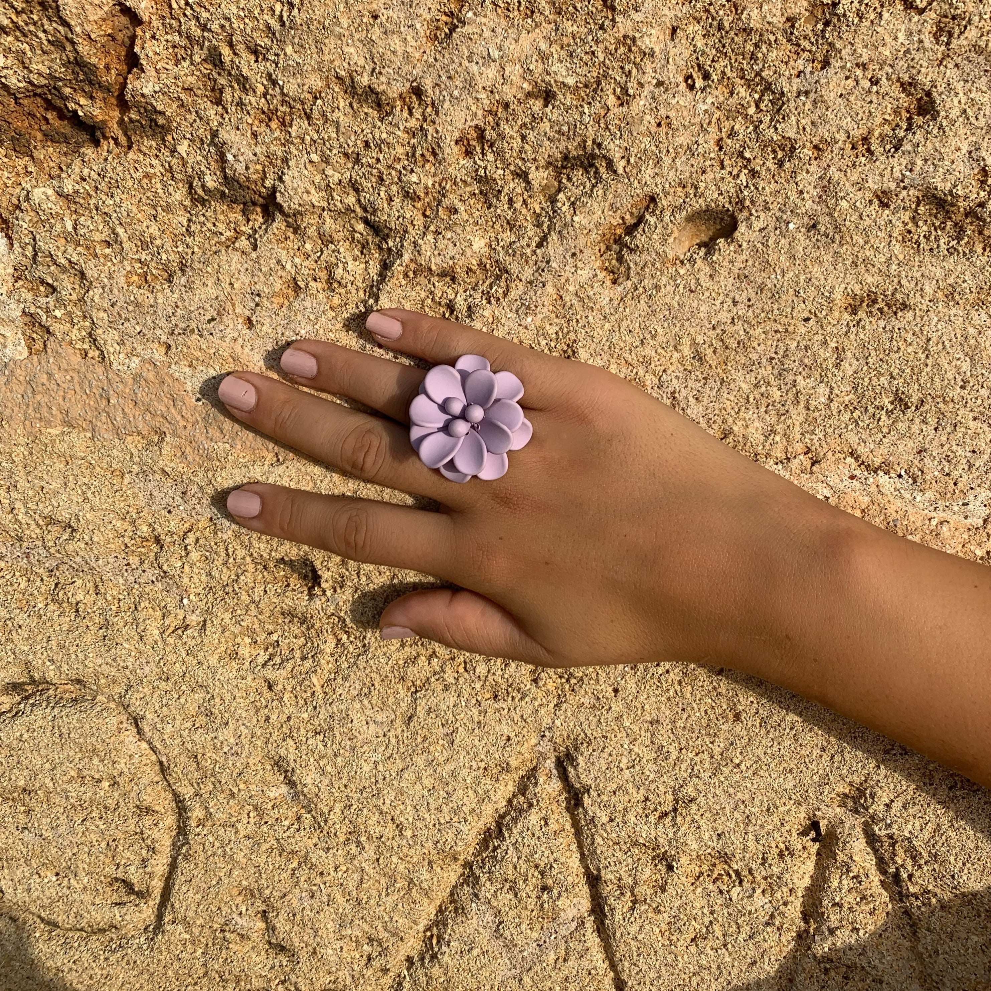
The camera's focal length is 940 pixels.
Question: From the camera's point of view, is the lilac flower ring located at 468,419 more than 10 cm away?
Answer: yes

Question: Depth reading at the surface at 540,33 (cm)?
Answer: 28.1

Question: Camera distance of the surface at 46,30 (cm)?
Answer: 27.8

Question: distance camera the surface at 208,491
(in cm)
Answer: 32.7

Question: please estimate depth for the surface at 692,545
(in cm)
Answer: 29.9

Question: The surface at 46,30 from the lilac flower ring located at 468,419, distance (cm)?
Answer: 16.9

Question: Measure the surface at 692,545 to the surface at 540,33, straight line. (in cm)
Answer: 16.2

